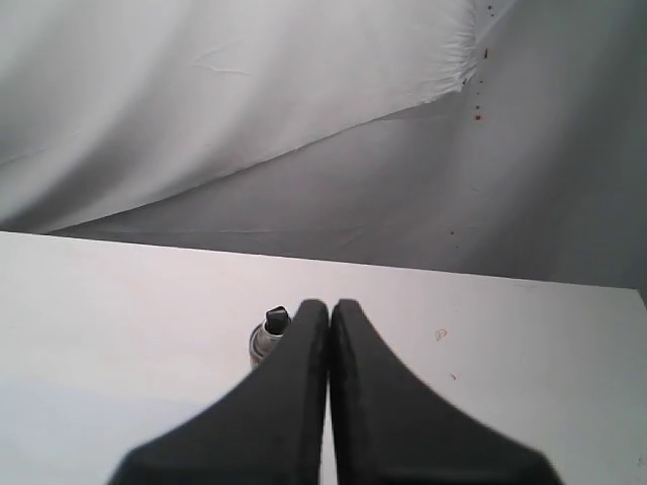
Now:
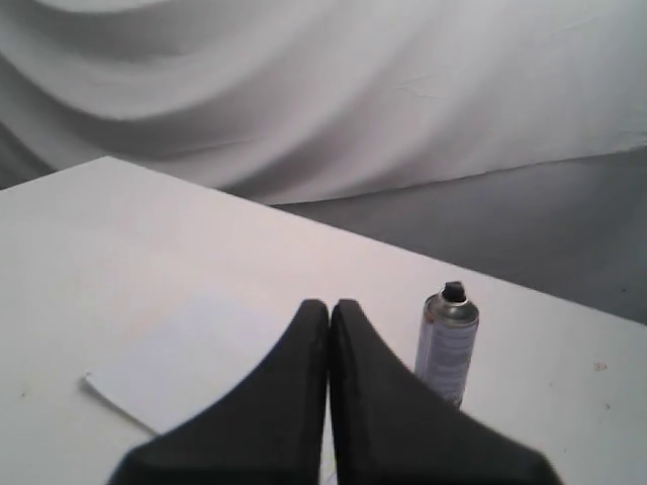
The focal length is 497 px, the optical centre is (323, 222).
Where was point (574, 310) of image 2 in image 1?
[411, 277]
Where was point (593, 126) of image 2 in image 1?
[395, 82]
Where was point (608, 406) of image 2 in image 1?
[456, 377]
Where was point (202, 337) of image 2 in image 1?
out of view
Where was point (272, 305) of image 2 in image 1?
[82, 370]
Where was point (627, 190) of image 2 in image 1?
[437, 139]
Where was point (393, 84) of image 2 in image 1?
[183, 64]
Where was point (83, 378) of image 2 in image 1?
out of view
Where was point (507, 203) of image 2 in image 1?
[333, 172]
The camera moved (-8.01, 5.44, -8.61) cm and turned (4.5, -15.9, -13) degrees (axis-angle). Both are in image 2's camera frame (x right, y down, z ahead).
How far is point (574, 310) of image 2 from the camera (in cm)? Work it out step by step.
In image 1: (411, 277)
Lens distortion: small
Corrected for the turn = (411, 277) rotated by (-4.5, 15.9, 13) degrees = (544, 361)
Disparity in y = 361 - 310 = 51 px
Pixels from centre = 361 - 222 = 139 px
Depth = (focal length * move down - pixels from centre * move ahead) / disparity = (497 * 5.44 - 139 * (-8.61)) / 51 = (2703.68 - (-1196.79)) / 51 = 3900.47 / 51 = 76.5 cm
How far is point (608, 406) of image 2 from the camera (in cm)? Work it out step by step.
In image 1: (456, 377)
Lens distortion: small
Corrected for the turn = (456, 377) rotated by (-4.5, 15.9, 13) degrees = (575, 489)
Disparity in y = 489 - 406 = 83 px
Pixels from centre = 489 - 222 = 267 px
Depth = (focal length * move down - pixels from centre * move ahead) / disparity = (497 * 5.44 - 267 * (-8.61)) / 83 = (2703.68 - (-2298.87)) / 83 = 5002.55 / 83 = 60.3 cm
